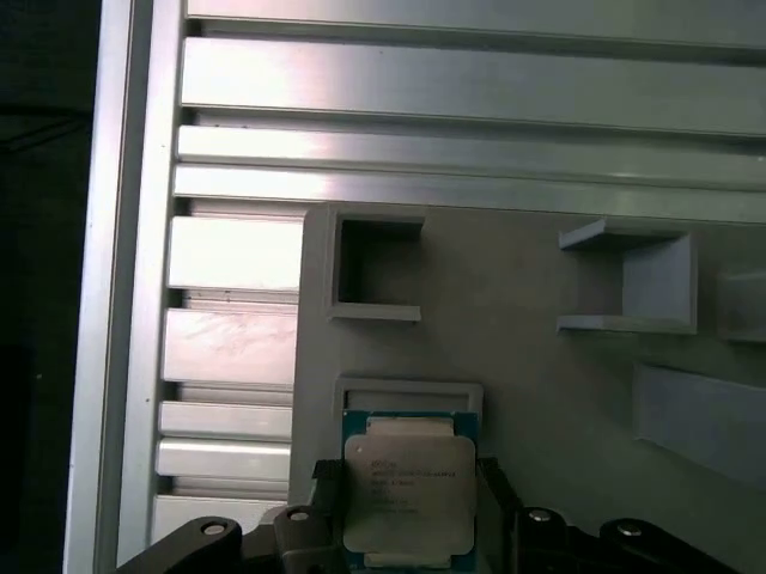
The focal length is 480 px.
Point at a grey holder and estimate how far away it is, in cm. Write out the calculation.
Pixel: (655, 257)
Opposite edges: (625, 330), (629, 226)
Size in the image = √((629 - 625)² + (330 - 226)²) = 104 px
True size ≈ 3.6 cm
Depth = focal length × true size / size in the image = 480 × 3.6 / 104 = 16.6 cm
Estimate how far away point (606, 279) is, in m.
0.199
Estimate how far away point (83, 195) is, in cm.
105.3
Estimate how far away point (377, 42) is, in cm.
21.1
